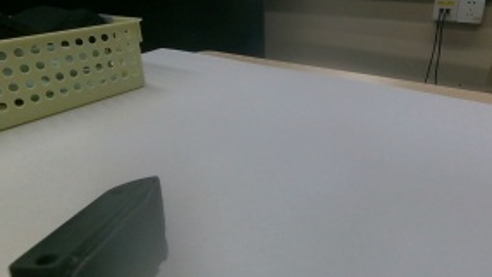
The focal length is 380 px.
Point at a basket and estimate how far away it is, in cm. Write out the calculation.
Location: (14, 80)
Opposite edges: (30, 36), (45, 115)
Size in the image = √((45 − 30)² + (115 − 36)²) = 80 px
True size ≈ 8.1 cm
Depth = focal length × true size / size in the image = 380 × 8.1 / 80 = 38.5 cm
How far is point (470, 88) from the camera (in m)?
1.445
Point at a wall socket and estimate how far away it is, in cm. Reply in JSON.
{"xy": [463, 9], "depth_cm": 131.6}
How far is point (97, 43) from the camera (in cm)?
42.4
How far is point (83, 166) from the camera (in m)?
0.309
